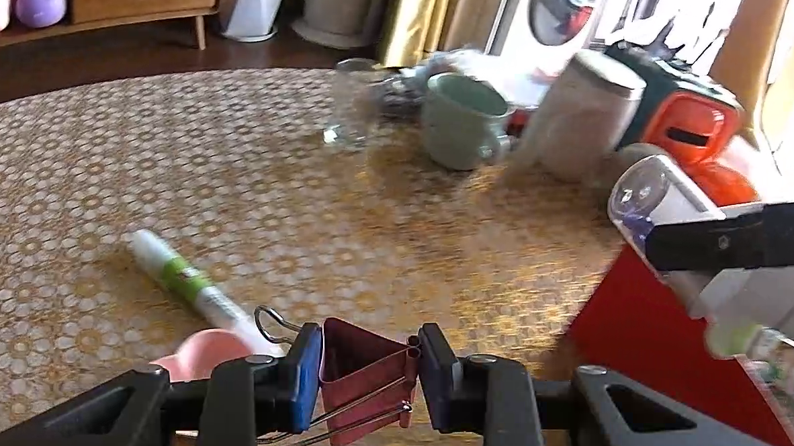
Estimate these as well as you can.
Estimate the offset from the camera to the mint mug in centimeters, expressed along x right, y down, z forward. 8.7, -8.7, 46.3
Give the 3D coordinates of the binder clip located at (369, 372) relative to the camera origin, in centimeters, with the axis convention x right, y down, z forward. 0.0, 4.4, 13.4
